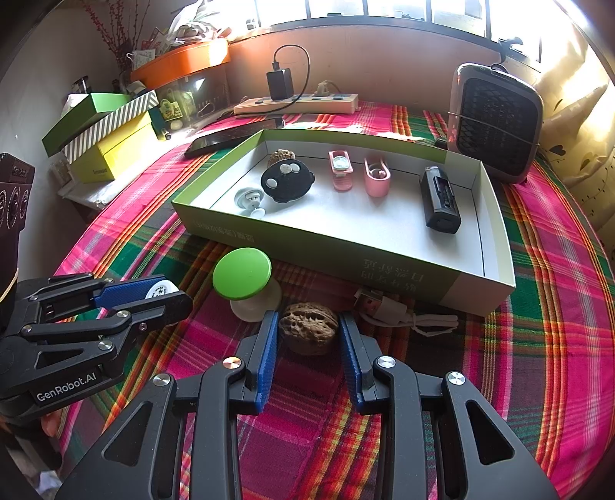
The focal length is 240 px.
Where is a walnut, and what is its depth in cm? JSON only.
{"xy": [308, 333], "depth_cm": 10.4}
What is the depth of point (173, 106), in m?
0.443
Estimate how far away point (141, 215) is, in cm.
23.3
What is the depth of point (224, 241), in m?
0.173
